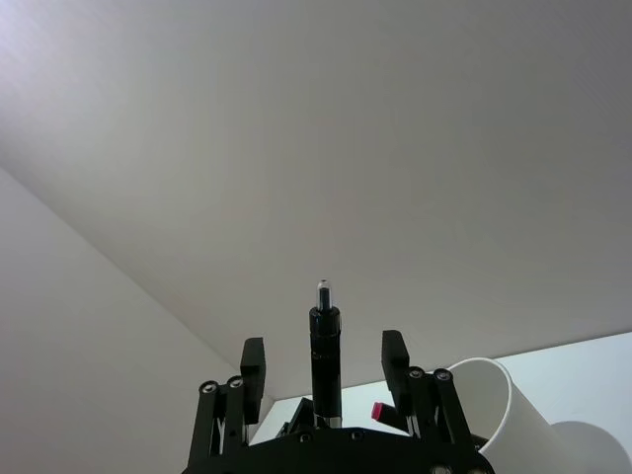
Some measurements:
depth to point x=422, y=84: 29.5 cm.
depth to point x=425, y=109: 30.6 cm.
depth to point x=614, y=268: 31.7 cm.
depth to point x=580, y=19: 22.7 cm.
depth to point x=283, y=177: 43.0 cm.
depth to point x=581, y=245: 31.9 cm.
